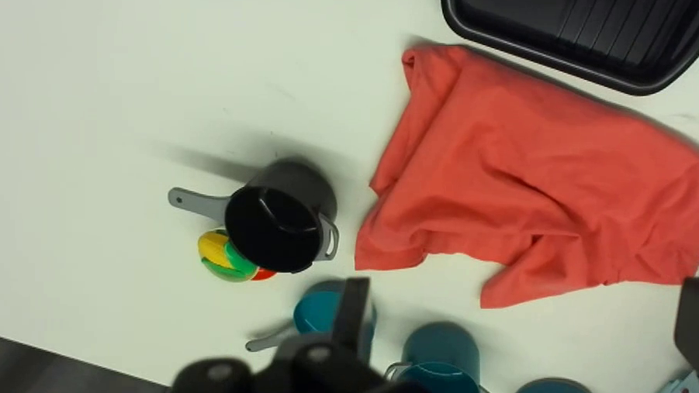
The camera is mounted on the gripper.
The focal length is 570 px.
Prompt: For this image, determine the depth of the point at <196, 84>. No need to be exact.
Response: Roughly 68 centimeters.

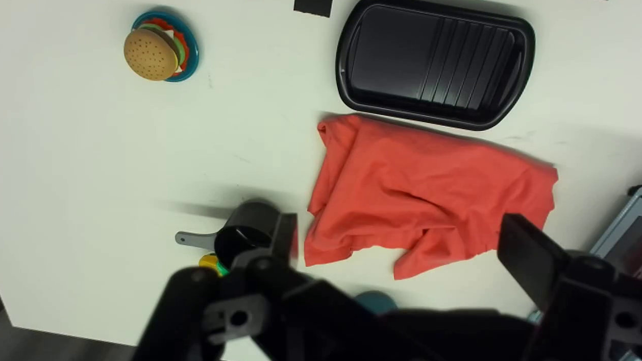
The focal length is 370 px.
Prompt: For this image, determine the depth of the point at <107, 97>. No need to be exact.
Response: Roughly 59 centimeters.

